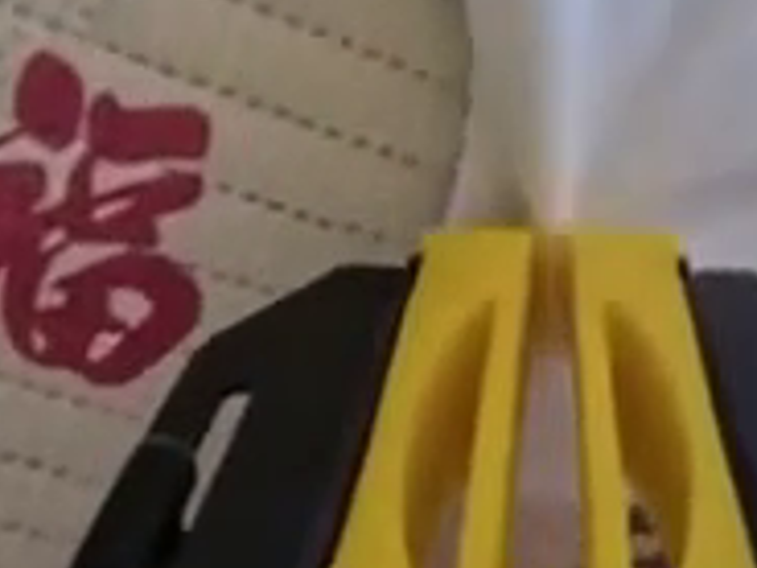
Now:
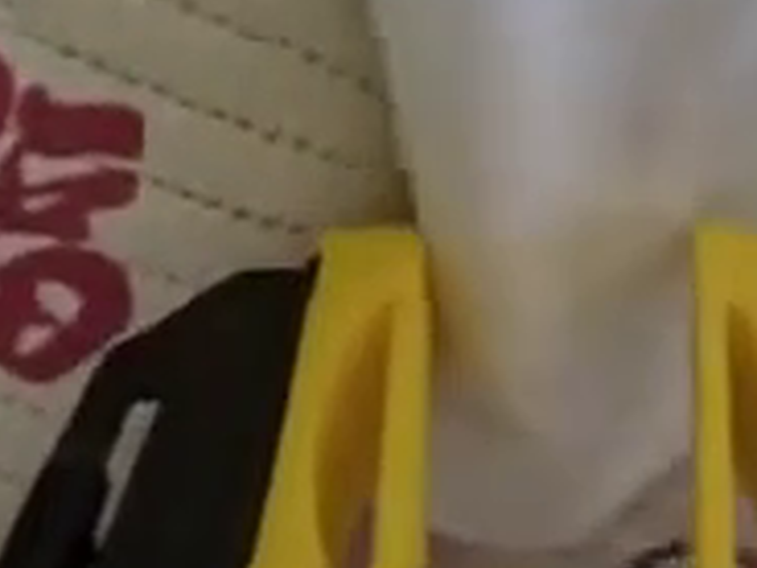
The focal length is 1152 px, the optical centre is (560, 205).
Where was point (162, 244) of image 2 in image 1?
[231, 248]
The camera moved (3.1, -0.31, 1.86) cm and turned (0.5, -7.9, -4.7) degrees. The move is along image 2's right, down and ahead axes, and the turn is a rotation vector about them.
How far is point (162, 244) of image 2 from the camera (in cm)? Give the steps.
Match in image 1: (231, 248)
Lens distortion: too large to triangulate
Depth by eye ≈ 16.3 cm
